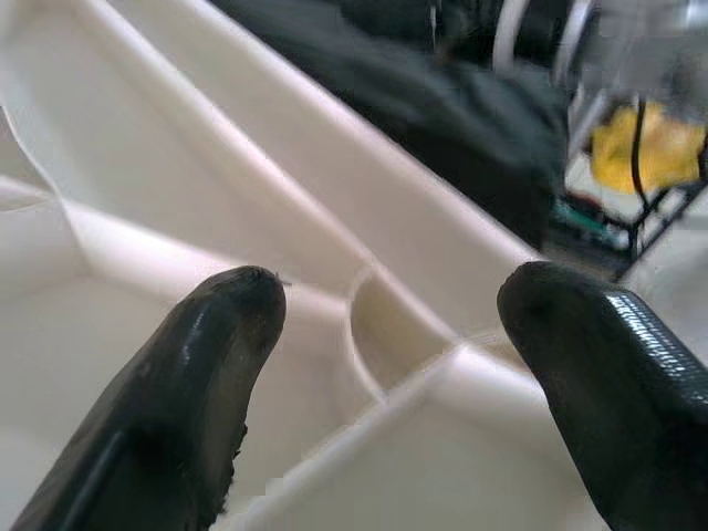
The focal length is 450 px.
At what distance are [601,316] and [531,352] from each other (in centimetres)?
2.4

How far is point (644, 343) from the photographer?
0.06 meters

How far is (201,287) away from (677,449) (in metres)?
0.08

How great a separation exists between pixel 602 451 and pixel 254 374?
0.06m

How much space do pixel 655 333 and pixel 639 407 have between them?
11mm

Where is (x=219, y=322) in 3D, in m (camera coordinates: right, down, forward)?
(-0.022, 0.009, 0.071)

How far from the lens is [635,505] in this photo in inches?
2.47

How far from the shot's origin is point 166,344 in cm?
6.4

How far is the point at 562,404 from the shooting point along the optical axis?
79mm

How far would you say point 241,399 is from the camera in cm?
7.8

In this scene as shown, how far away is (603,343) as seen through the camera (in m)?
0.07

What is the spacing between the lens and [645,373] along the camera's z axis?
0.06 meters

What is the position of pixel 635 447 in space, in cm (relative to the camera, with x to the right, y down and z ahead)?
(3.8, 2.6, 6.1)

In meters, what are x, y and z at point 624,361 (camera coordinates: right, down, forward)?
(0.037, 0.014, 0.063)

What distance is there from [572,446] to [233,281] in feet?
0.22

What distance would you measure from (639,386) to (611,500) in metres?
0.02

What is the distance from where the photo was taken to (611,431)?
0.07 metres

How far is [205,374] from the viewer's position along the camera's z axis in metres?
0.06
